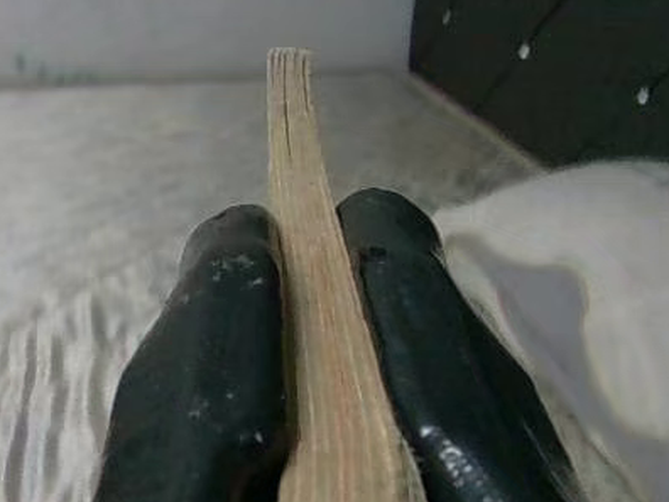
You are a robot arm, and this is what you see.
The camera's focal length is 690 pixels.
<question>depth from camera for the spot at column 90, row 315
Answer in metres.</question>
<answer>That's 0.735 metres.</answer>
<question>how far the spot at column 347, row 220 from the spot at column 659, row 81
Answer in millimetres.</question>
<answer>That's roughly 940 millimetres.</answer>
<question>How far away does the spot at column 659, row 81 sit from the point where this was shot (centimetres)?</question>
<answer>Roughly 91.1 centimetres from the viewpoint.</answer>
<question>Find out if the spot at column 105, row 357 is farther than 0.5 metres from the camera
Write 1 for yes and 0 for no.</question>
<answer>1</answer>
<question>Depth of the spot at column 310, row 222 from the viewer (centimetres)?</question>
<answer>The camera is 9.3 centimetres from the spot at column 310, row 222.</answer>
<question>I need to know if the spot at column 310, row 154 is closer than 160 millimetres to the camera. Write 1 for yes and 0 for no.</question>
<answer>1</answer>
